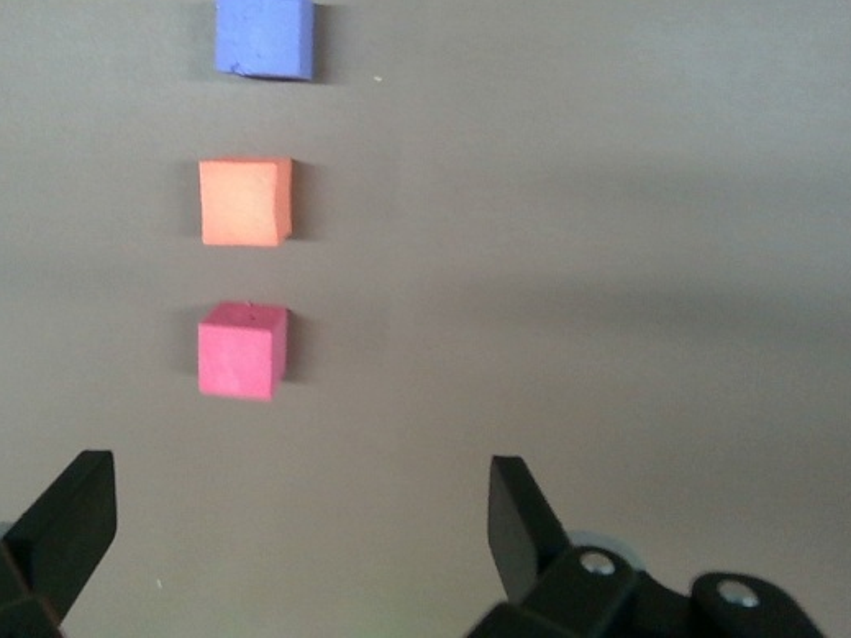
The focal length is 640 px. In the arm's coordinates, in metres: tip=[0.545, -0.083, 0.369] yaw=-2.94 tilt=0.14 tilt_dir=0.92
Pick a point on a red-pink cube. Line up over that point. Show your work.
Red-pink cube: at (241, 333)
Going straight down, the gripper lands at: (379, 243)
Error right in the picture ≈ -0.105 m
Error up in the picture ≈ -0.062 m
Picture right, in the arm's axes = (cos(yaw), sin(yaw)) = (cos(-2.94), sin(-2.94)) = (-0.980, -0.200)
Picture up, in the arm's axes = (-sin(yaw), cos(yaw)) = (0.200, -0.980)
Move = error right × picture right + error up × picture up = -0.105 × (-0.980, -0.200) + (-0.062) × (0.200, -0.980) = (0.090, 0.082) m
New position = tip + move = (0.545, -0.083) + (0.090, 0.082) = (0.635, -0.001) m
Length of the move = √(0.090² + 0.082²) = 0.122 m
Lined up before the move (within 0.02 m)? 0.122 ≥ 0.02, so no
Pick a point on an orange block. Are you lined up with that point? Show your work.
Orange block: at (245, 191)
Going straight down, the gripper lands at: (379, 243)
Error right in the picture ≈ -0.095 m
Error up in the picture ≈ 0.051 m
Picture right, in the arm's axes = (cos(yaw), sin(yaw)) = (cos(-2.94), sin(-2.94)) = (-0.980, -0.200)
Picture up, in the arm's axes = (-sin(yaw), cos(yaw)) = (0.200, -0.980)
Move = error right × picture right + error up × picture up = -0.095 × (-0.980, -0.200) + 0.051 × (0.200, -0.980) = (0.103, -0.031) m
New position = tip + move = (0.545, -0.083) + (0.103, -0.031) = (0.648, -0.114) m
Length of the move = √(0.103² + (-0.031)²) = 0.108 m
Lined up (within 0.02 m)? 0.108 ≥ 0.02, so no
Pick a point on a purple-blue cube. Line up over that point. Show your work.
Purple-blue cube: at (263, 22)
Going straight down, the gripper lands at: (379, 243)
Error right in the picture ≈ -0.077 m
Error up in the picture ≈ 0.170 m
Picture right, in the arm's axes = (cos(yaw), sin(yaw)) = (cos(-2.94), sin(-2.94)) = (-0.980, -0.200)
Picture up, in the arm's axes = (-sin(yaw), cos(yaw)) = (0.200, -0.980)
Move = error right × picture right + error up × picture up = -0.077 × (-0.980, -0.200) + 0.170 × (0.200, -0.980) = (0.109, -0.151) m
New position = tip + move = (0.545, -0.083) + (0.109, -0.151) = (0.654, -0.234) m
Length of the move = √(0.109² + (-0.151)²) = 0.186 m
Lined up before the move (within 0.02 m)? 0.186 ≥ 0.02, so no
